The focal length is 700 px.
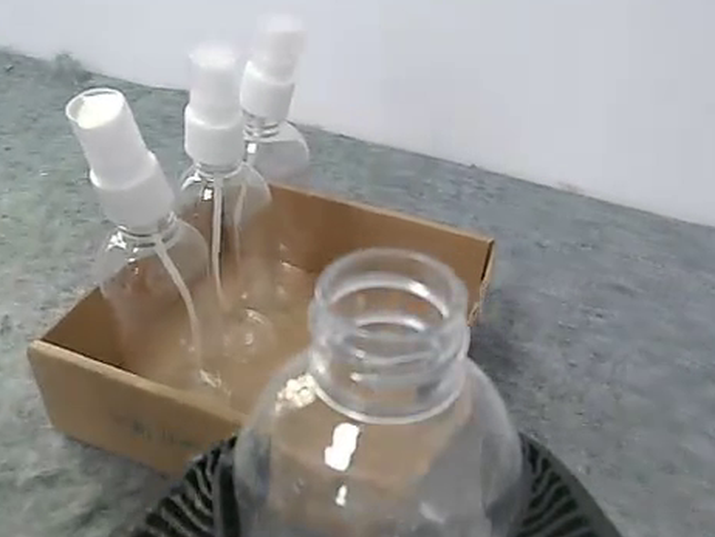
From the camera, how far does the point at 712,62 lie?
14.89 inches

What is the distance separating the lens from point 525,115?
1.443ft

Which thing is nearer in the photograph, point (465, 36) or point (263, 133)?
point (263, 133)

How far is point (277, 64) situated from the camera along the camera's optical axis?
11.25 inches

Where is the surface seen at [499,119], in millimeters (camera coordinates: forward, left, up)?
(449, -90, 94)

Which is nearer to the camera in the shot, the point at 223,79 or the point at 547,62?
the point at 223,79

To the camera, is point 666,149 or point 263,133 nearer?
point 263,133

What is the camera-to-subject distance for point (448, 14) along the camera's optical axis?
0.423 meters

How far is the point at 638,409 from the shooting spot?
12.11 inches

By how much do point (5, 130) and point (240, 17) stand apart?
17.7cm

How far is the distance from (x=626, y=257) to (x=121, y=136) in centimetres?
27.8

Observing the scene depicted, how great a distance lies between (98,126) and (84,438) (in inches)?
5.49

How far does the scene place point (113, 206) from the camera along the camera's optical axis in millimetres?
234

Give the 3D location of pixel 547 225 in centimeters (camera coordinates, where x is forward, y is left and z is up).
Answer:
(40.7, -11.0, 2.5)

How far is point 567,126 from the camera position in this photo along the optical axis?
17.03 inches

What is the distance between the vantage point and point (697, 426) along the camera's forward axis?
0.988 ft

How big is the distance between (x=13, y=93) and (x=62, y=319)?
0.315 meters
